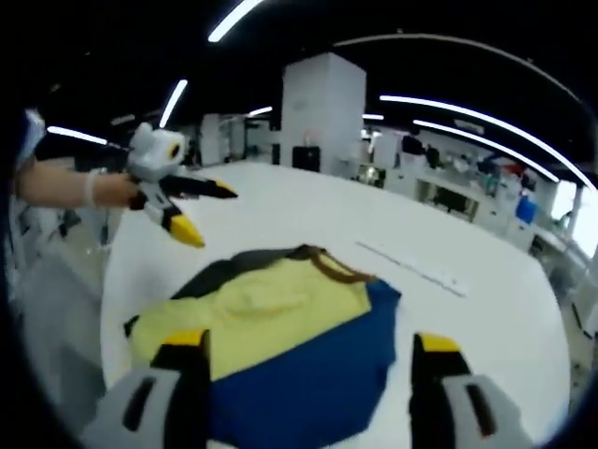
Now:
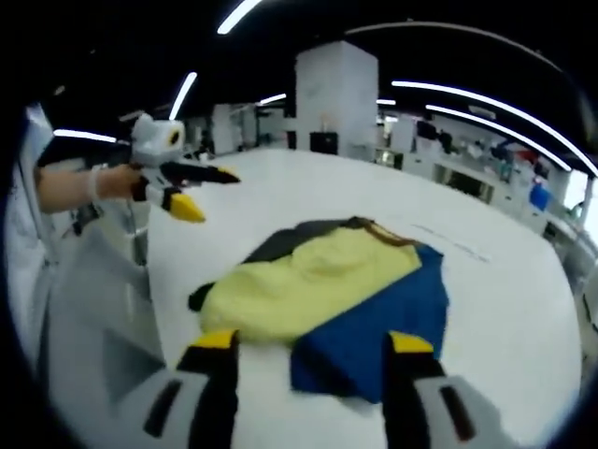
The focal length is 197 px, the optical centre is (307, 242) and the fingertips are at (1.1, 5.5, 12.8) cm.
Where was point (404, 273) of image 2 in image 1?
[348, 317]
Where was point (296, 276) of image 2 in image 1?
[215, 317]
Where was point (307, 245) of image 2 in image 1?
[239, 280]
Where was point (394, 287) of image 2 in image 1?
[333, 334]
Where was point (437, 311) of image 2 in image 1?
[375, 371]
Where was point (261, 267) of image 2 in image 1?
[181, 306]
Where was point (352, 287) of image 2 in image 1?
[279, 332]
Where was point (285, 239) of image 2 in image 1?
[217, 273]
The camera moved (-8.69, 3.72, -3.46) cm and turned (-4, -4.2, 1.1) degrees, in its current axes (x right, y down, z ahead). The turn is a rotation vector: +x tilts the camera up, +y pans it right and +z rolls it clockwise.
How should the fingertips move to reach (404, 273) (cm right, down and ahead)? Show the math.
Match in image 1: (348, 317)
Lens distortion: too large to triangulate
Depth by eye: about 29.9 cm
Right of the camera: about 16.1 cm
Down from the camera: about 5.2 cm
From the fingertips = (right, down, depth) - fingertips = (16.1, 5.2, 29.9) - (1.1, 5.5, 12.8) = (15.0, -0.3, 17.1) cm
Between the fingers? no
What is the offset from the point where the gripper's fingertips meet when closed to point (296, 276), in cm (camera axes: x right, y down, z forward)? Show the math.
Match in image 1: (215, 317)
Lens distortion: too large to triangulate
Depth by eye: about 28.5 cm
Right of the camera = (x - centre x) * depth / focal length = (296 - 307) * 28.5 / 197 = -1.6 cm
Down from the camera = (y - centre y) * depth / focal length = (276 - 242) * 28.5 / 197 = 4.9 cm
From the fingertips = (right, down, depth) - fingertips = (-1.6, 4.9, 28.5) - (1.1, 5.5, 12.8) = (-2.7, -0.6, 15.7) cm
Between the fingers? no
